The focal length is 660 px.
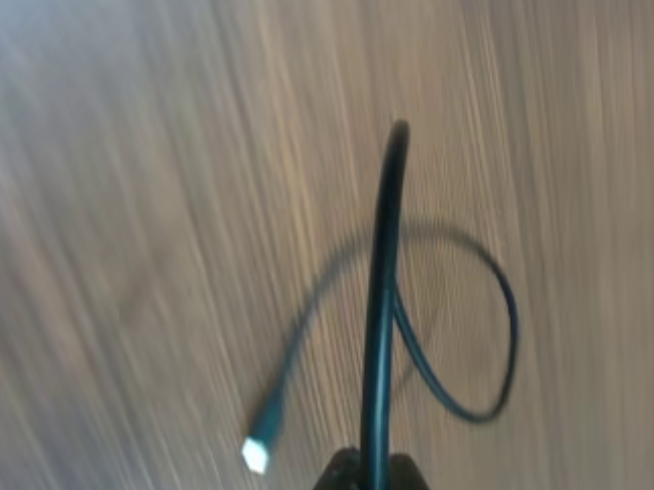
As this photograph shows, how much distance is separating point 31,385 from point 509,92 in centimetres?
23.1

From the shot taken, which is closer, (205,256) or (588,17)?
(205,256)

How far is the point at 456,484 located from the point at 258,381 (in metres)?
0.136

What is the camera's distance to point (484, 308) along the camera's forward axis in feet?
1.047

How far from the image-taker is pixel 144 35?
215 mm

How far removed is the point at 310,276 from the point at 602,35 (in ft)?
0.667

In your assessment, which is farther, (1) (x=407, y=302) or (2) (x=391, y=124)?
(1) (x=407, y=302)

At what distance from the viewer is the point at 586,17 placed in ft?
1.054

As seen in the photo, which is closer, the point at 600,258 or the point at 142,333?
the point at 142,333

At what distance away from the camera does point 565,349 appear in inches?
14.15

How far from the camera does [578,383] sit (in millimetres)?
371

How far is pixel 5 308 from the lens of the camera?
8.22 inches

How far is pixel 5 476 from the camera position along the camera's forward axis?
8.57 inches

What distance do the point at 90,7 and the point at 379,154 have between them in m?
0.119

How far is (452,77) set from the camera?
28.3 centimetres

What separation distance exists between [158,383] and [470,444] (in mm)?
171

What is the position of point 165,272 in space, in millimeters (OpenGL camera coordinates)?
(-55, -9, -233)

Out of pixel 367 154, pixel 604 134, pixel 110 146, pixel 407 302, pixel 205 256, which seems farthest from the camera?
pixel 604 134

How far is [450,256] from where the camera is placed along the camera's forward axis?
0.301m

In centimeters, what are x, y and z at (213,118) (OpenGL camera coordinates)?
(-3.9, 4.4, -23.2)

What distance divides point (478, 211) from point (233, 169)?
12.4cm

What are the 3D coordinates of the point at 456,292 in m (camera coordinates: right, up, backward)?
(0.062, -0.022, -0.307)

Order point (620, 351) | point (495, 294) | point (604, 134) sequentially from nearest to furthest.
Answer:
1. point (495, 294)
2. point (604, 134)
3. point (620, 351)
